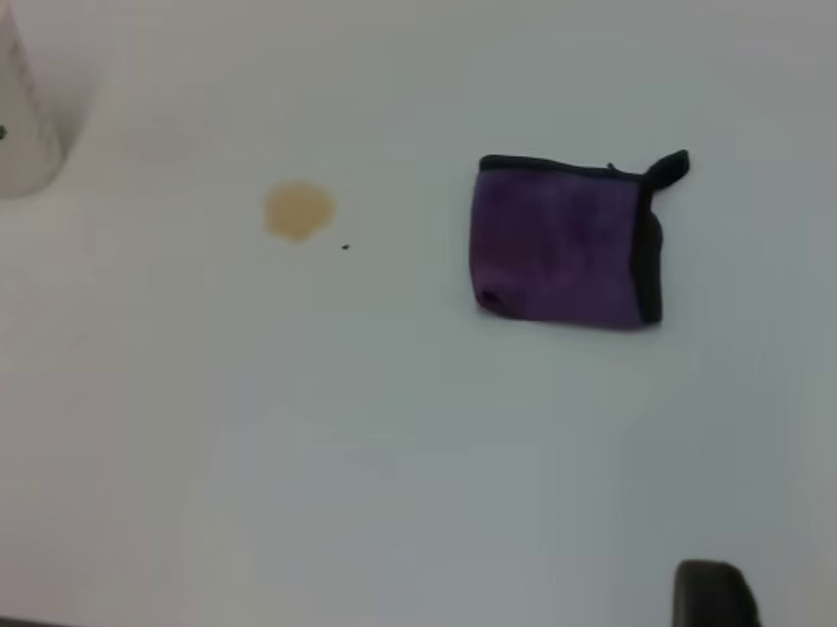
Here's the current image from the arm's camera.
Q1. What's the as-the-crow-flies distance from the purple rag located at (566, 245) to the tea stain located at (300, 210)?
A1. about 167 millimetres

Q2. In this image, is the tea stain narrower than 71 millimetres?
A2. yep

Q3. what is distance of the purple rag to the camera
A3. about 573 millimetres

